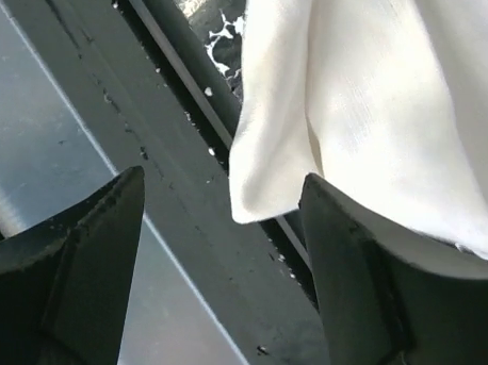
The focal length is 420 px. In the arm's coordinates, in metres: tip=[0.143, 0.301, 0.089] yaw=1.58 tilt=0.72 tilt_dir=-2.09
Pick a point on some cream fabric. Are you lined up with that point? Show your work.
Cream fabric: at (402, 42)
Going straight down, the gripper lands at: (295, 115)
Error right in the picture ≈ 0.035 m
Error up in the picture ≈ 0.038 m
Picture right, in the arm's axes = (cos(yaw), sin(yaw)) = (cos(1.58), sin(1.58)) = (-0.009, 1.000)
Picture up, in the arm's axes = (-sin(yaw), cos(yaw)) = (-1.000, -0.009)
Move = error right * picture right + error up * picture up = 0.035 * (-0.009, 1.000) + 0.038 * (-1.000, -0.009) = (-0.038, 0.035) m
Goal = tip + move = (0.143, 0.301) + (-0.038, 0.035) = (0.105, 0.336) m
Distance to move = sqrt((-0.038)^2 + 0.035^2) = 0.052 m
Lined up (within 0.02 m)? 0.052 >= 0.02, so no
